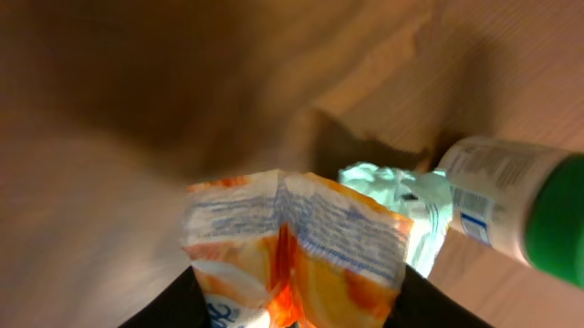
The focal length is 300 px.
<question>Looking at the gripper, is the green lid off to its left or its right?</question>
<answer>Right</answer>
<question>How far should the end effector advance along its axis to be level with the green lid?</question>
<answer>38 mm</answer>
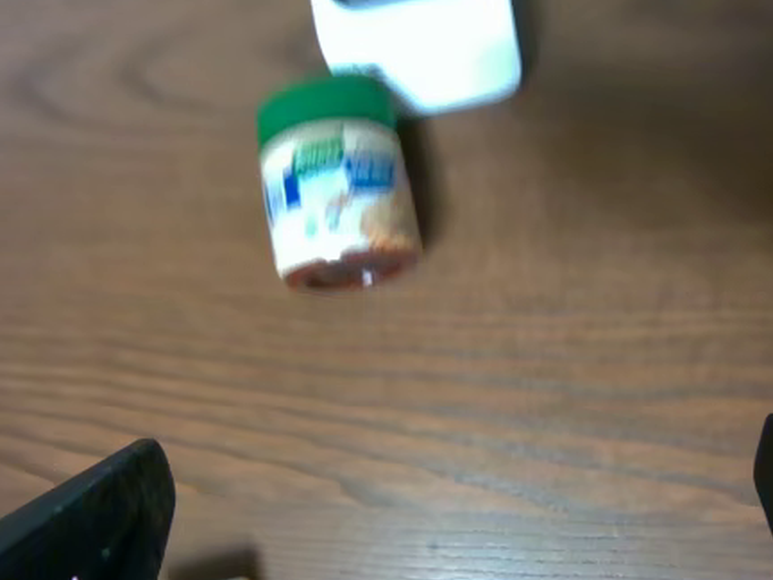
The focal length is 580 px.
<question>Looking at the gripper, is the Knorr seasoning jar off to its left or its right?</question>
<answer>Left</answer>
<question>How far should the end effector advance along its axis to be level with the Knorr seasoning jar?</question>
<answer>166 mm</answer>
